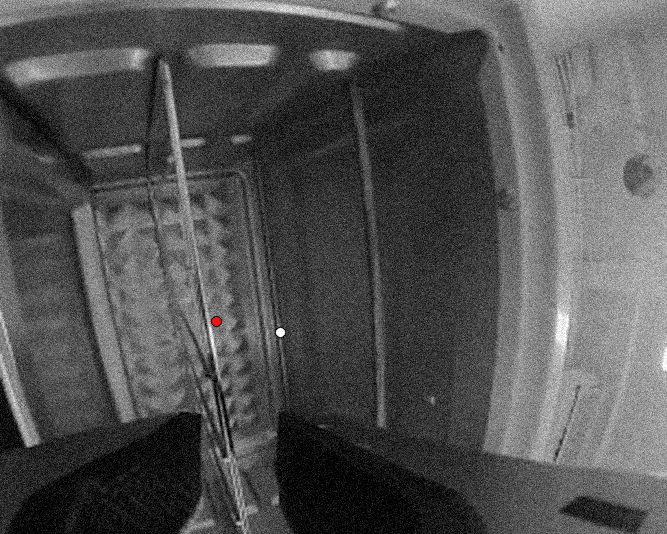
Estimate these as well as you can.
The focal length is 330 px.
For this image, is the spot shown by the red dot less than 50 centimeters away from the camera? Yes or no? Yes.
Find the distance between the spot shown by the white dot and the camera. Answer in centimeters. About 32.5 centimeters.
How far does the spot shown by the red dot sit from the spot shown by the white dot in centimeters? About 6.4 centimeters.
